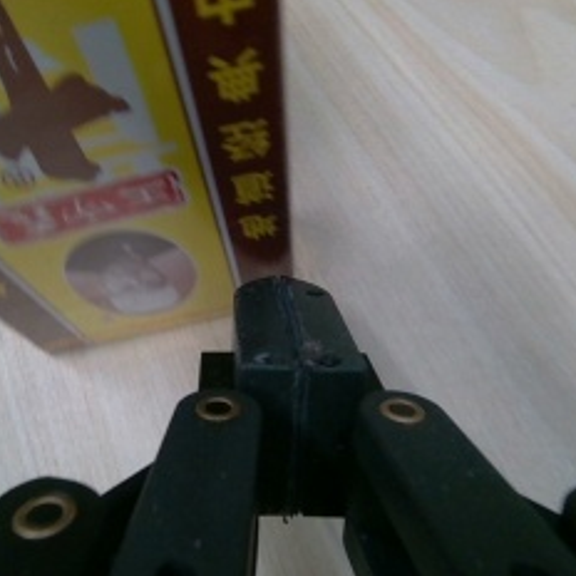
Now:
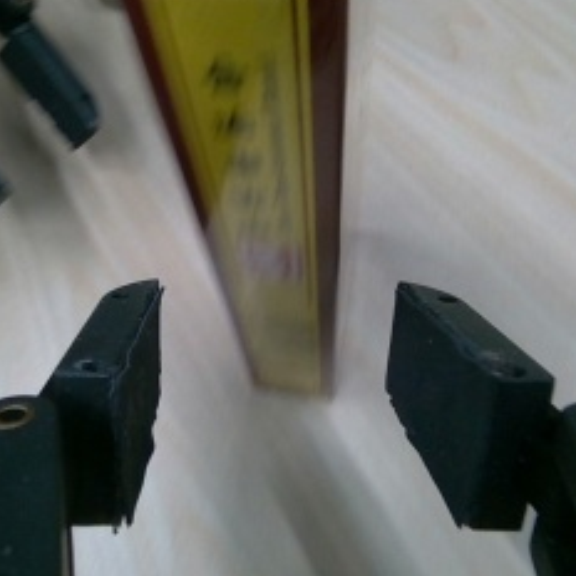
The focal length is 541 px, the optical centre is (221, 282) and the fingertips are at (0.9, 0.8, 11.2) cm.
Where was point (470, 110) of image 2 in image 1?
[453, 59]
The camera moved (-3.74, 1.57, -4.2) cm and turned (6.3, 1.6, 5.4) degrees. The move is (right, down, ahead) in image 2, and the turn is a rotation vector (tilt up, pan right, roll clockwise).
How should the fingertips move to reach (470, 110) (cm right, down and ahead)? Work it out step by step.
In image 1: (453, 59)
Lens distortion: small
Corrected for the turn = (453, 59) rotated by (-6.3, -1.6, -5.4) degrees = (409, 109)
Shift in x = 409 - 470 = -61 px
Pixels from centre = 409 - 221 = 188 px
Depth = (focal length · move right - pixels from centre · move ahead) / shift = (541 · (-3.74) - 188 · (-4.2)) / (-61) = (-2023.34 - (-789.6)) / (-61) = -1233.74 / (-61) = 20.2 cm
Right of the camera = (x - centre x) · depth / focal length = (470 - 221) · 20.2 / 541 = 9.3 cm
Down from the camera = (y - centre y) · depth / focal length = (110 - 282) · 20.2 / 541 = -6.4 cm
Offset = (right, down, depth) - fingertips = (9.3, -6.4, 20.2) - (0.9, 0.8, 11.2) = (8.4, -7.2, 9.0) cm
Between the fingers? no
